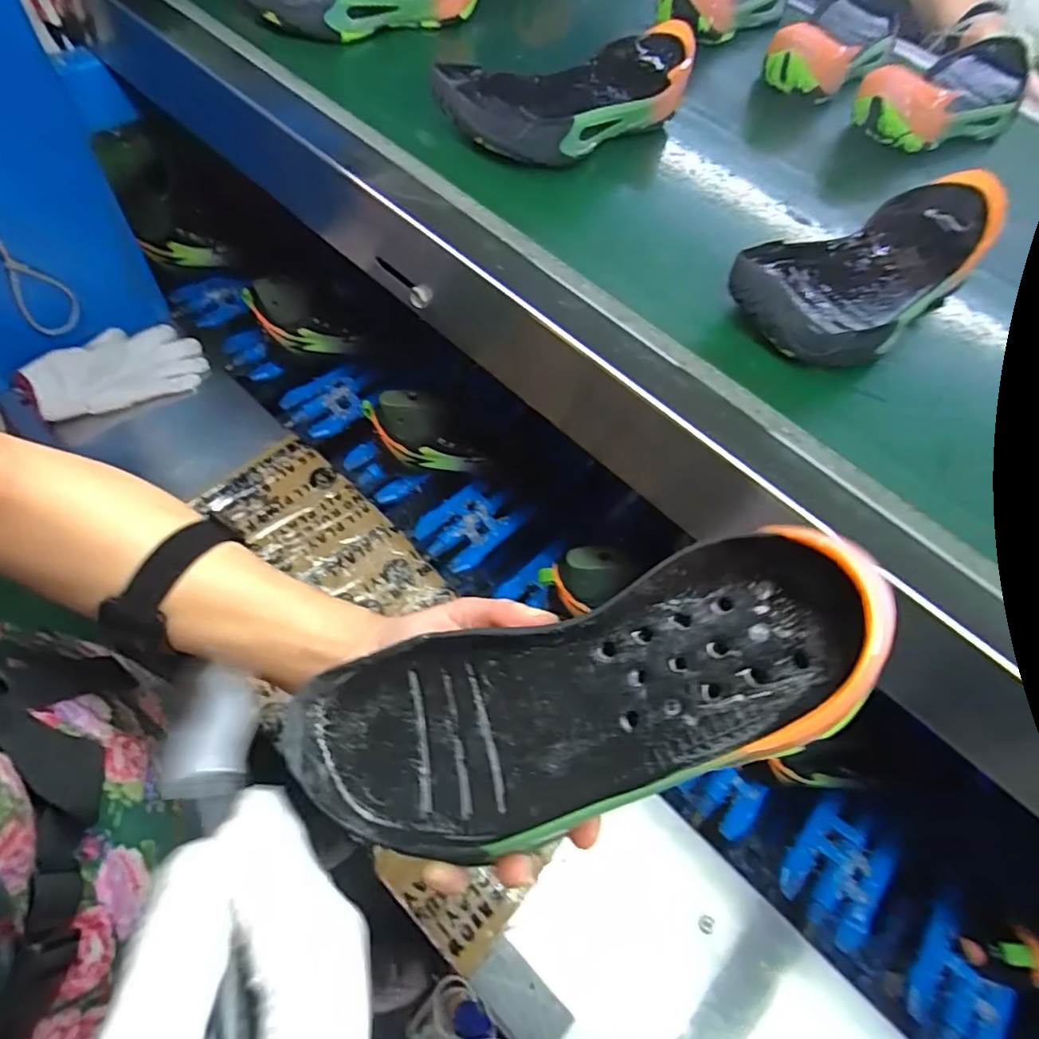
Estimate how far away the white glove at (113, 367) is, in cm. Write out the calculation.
Edges: (25, 389), (198, 342)
True span ≈ 23.0 cm
Span in the image = √((198 − 25)² + (389 − 342)²) = 179 px
Focal length ≈ 580 px
Distance = focal length × true span / span in the image = 580 × 23.0 / 179 = 74.5 cm
